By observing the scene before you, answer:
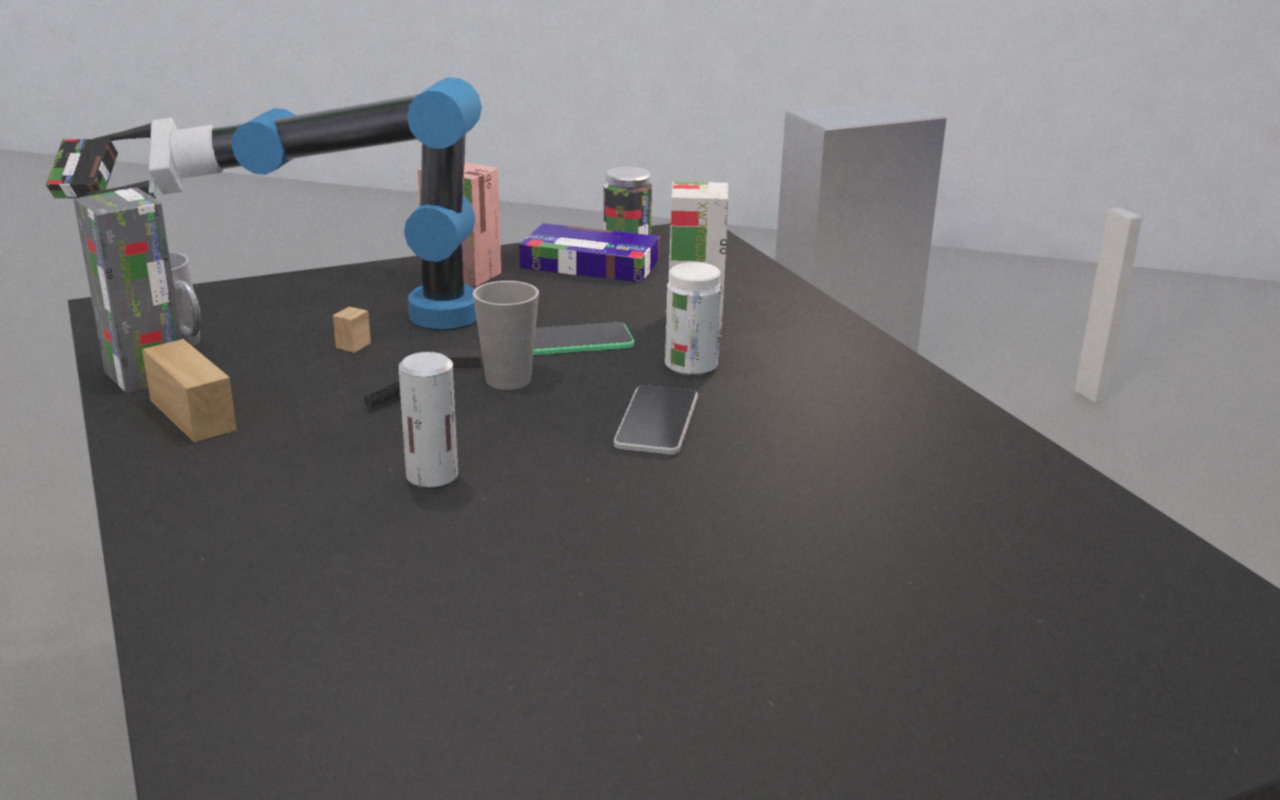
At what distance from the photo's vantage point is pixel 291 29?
190.23 inches

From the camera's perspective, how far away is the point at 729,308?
1.78 meters

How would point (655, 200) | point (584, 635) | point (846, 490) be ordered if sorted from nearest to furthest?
1. point (584, 635)
2. point (846, 490)
3. point (655, 200)

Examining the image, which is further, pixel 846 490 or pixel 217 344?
pixel 217 344

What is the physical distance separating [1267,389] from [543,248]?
97.74 inches

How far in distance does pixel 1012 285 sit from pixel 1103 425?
99.3 centimetres

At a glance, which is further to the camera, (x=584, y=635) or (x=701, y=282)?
(x=701, y=282)

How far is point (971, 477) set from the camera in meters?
1.37

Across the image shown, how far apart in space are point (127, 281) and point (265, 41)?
12.223ft

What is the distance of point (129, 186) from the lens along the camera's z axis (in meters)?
1.70

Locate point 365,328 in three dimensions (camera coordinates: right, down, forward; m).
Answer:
(-0.348, -0.091, 1.635)

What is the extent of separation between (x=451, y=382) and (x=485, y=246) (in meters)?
0.58

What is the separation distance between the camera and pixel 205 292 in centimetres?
180.0

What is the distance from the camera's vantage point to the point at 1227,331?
388.5cm

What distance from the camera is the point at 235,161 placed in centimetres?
172.6

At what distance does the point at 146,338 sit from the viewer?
150.1 cm

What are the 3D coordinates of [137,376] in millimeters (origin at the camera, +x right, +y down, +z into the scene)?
(-589, -28, 1511)
